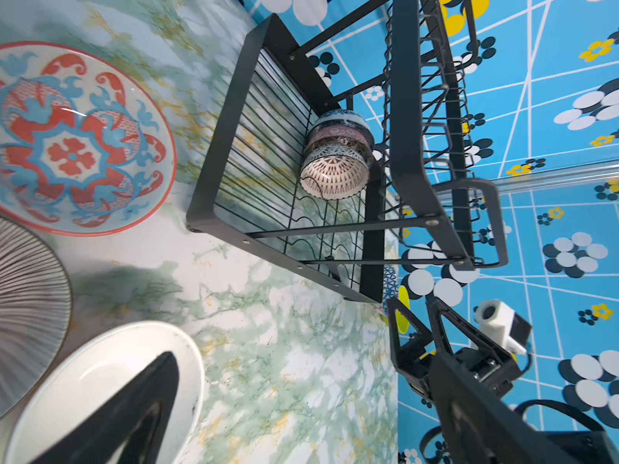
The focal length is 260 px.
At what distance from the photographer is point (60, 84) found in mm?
182

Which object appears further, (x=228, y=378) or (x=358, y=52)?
(x=358, y=52)

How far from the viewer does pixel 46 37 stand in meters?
0.197

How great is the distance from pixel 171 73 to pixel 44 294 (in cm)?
24.1

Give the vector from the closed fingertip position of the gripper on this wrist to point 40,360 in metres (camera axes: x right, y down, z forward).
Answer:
(-0.155, 0.025, 0.053)

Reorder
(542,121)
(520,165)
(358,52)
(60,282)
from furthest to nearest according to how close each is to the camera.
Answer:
1. (520,165)
2. (542,121)
3. (358,52)
4. (60,282)

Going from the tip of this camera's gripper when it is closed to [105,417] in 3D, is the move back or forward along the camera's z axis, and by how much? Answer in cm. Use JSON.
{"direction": "back", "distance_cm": 3.3}

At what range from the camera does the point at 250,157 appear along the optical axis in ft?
1.219

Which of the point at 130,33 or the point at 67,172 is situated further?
the point at 130,33

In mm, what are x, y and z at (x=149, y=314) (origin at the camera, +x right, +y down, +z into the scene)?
(-156, 75, 251)

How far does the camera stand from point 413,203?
0.537 ft

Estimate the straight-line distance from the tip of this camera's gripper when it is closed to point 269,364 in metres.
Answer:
0.313

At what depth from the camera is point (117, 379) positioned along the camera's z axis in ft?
0.742

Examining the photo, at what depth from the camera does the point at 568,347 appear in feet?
2.134

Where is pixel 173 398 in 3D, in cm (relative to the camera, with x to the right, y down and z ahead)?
(-5.1, 5.8, 9.8)

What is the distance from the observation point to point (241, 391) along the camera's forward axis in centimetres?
33.5

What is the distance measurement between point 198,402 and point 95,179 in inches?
7.89

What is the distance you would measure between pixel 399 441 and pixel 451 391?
86.3 cm

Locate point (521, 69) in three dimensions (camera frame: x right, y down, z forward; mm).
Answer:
(373, -269, 460)

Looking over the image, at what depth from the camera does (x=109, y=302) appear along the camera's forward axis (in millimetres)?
225

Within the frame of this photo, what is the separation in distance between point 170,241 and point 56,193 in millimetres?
100

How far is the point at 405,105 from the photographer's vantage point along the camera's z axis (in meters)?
0.153

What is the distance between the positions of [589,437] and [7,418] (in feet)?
1.511

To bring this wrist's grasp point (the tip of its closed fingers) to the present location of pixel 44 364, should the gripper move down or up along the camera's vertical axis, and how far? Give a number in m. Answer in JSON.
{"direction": "down", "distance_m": 0.027}

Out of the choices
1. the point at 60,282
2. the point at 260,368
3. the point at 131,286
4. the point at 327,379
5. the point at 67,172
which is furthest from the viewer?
the point at 327,379

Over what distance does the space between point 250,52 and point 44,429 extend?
15.40 inches

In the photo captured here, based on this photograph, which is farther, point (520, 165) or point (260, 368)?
point (520, 165)
